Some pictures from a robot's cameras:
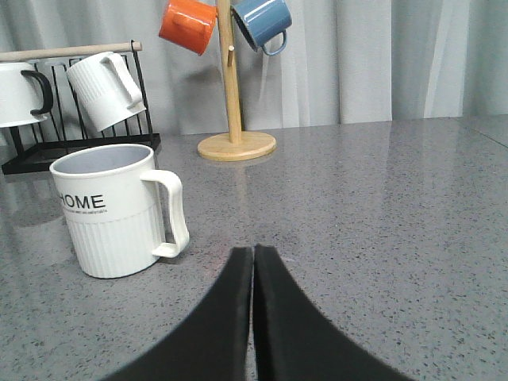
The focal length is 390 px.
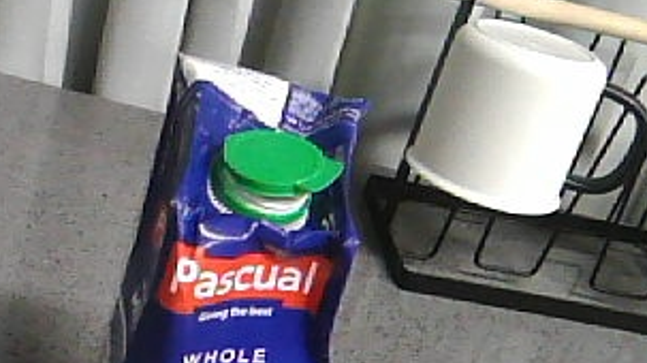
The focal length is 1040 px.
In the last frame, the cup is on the right.
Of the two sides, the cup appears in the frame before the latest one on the left.
